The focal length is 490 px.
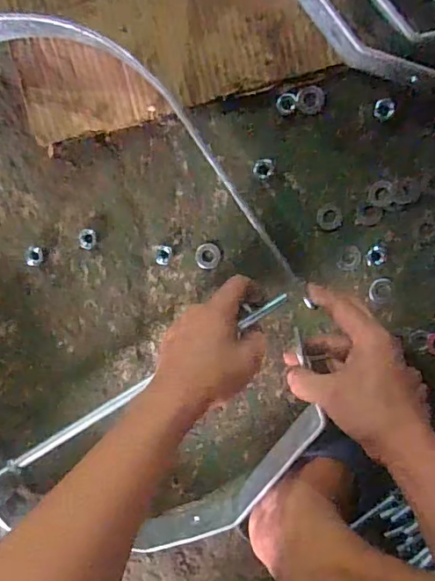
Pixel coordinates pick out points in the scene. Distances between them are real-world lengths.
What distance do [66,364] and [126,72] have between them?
306 mm

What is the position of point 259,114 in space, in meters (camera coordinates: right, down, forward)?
(0.040, -0.168, 0.488)

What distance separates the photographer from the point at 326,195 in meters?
0.504

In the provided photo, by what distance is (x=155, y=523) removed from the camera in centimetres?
55.6

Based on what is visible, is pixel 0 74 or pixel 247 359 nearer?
pixel 247 359

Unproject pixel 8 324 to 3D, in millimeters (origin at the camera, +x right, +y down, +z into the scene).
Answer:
(-231, 38, 533)

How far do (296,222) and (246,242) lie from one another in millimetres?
54

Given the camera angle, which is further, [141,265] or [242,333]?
[141,265]

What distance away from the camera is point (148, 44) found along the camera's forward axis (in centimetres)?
48.2

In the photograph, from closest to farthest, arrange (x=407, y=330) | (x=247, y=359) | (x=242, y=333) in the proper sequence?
(x=247, y=359)
(x=242, y=333)
(x=407, y=330)

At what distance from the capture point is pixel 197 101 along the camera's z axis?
0.484 meters

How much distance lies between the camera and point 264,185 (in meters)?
0.503

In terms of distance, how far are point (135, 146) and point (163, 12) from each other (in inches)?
4.82

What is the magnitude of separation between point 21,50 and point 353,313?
15.72 inches

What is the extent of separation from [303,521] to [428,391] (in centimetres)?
19.6

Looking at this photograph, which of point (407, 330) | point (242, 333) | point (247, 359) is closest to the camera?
point (247, 359)

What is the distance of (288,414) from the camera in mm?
527

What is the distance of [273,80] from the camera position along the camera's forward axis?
48.1cm

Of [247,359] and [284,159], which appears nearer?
[247,359]

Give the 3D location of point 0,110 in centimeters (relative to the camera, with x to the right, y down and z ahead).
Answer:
(-21.9, -18.1, 49.8)

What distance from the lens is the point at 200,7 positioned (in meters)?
0.477

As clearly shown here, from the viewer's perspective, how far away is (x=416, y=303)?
1.680 feet

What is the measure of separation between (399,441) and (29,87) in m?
0.460
